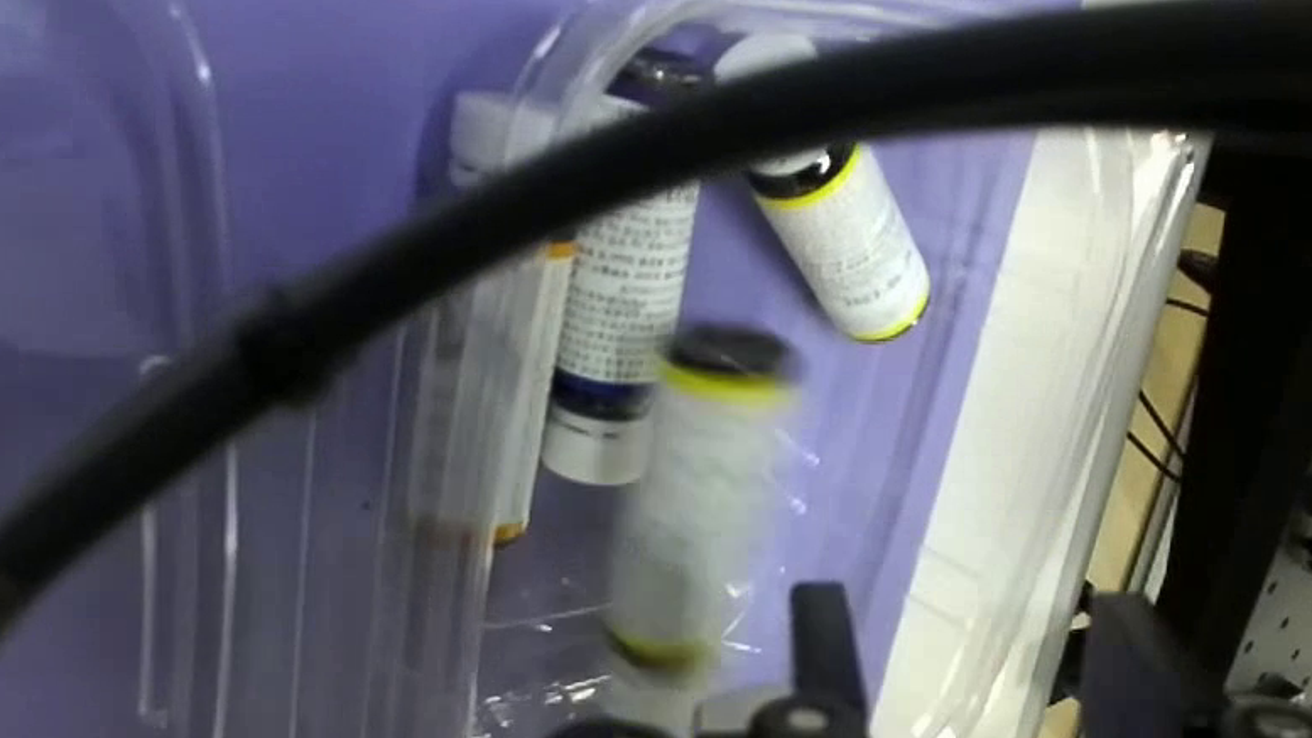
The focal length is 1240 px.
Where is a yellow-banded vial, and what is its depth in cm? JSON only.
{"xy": [706, 492], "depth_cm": 25.1}
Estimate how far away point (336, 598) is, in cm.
23.2
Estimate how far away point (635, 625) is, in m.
0.276
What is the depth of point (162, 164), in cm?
17.7
